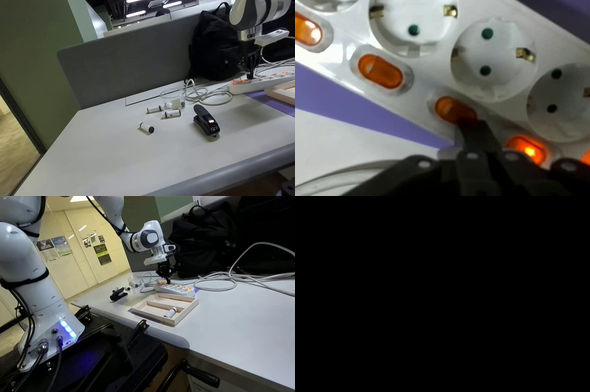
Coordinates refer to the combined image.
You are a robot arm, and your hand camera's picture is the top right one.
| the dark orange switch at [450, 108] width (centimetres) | 1.7 |
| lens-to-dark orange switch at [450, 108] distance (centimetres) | 16.8 |
